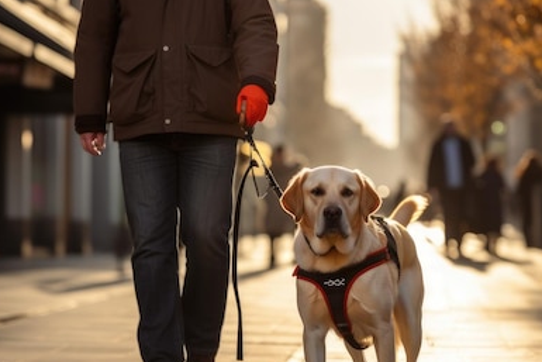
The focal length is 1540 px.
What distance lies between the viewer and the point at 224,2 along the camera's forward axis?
6585mm

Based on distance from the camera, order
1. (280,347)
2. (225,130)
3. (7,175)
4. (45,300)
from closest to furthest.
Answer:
(225,130)
(280,347)
(45,300)
(7,175)

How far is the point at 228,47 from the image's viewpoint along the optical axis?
6.62 meters

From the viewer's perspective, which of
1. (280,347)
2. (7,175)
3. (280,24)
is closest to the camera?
(280,347)

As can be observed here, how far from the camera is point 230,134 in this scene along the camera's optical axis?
6.56m

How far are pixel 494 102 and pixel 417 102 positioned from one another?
24.7m

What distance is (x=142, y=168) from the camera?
6509 mm

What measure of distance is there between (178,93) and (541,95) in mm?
28860

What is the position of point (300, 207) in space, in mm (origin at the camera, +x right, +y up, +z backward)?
(107, -97, -5585)

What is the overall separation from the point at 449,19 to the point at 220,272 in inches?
1905

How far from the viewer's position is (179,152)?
6612mm

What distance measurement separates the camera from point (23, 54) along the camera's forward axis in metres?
18.3

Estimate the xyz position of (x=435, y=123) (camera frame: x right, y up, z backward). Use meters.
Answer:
(7.29, 2.56, -68.27)

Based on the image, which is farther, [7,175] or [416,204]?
[7,175]

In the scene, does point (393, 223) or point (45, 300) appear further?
point (45, 300)

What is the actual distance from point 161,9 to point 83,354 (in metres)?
2.59

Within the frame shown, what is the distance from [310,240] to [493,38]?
2664 centimetres

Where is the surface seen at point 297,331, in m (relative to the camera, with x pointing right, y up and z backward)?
(0.17, -0.98, -10.01)

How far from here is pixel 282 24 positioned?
233ft

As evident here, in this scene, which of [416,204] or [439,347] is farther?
[439,347]

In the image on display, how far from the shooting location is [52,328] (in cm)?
1008

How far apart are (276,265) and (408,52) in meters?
51.3

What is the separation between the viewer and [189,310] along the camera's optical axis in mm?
6635
